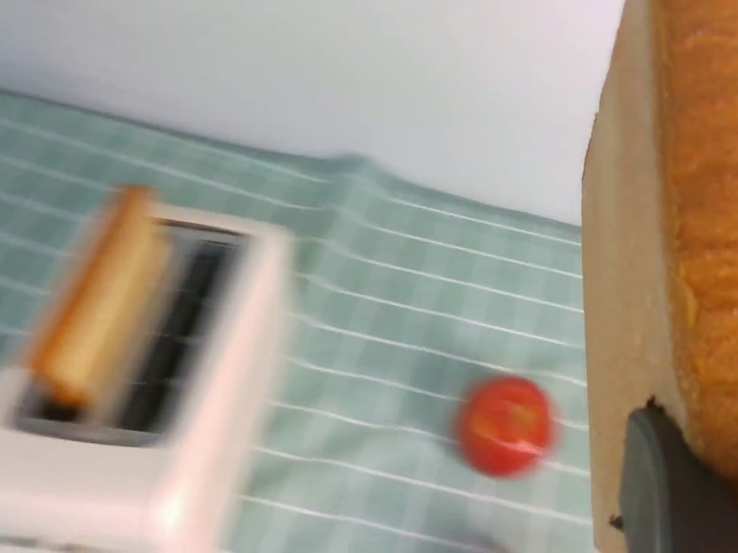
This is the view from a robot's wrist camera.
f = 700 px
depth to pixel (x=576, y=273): 64.2 cm
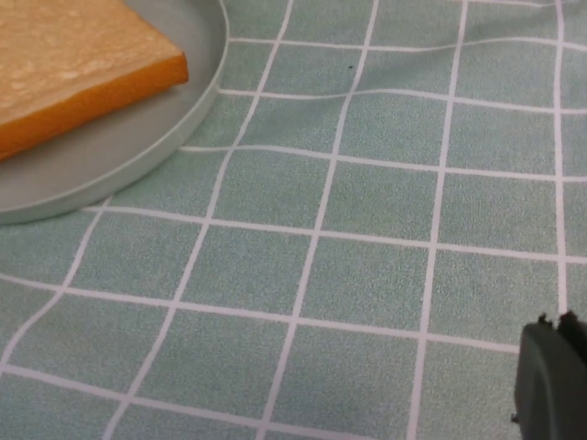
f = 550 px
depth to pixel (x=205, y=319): 21.9 cm
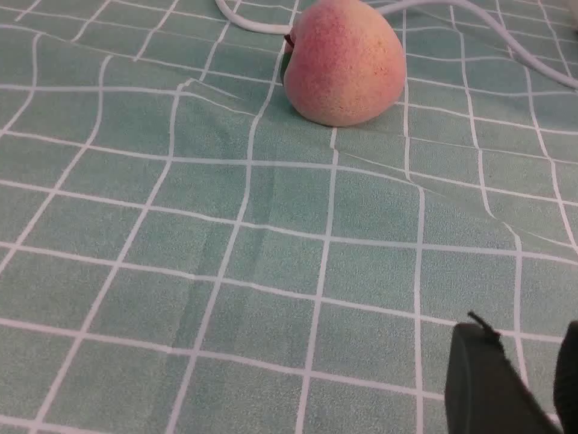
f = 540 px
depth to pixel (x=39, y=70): 32.3 cm
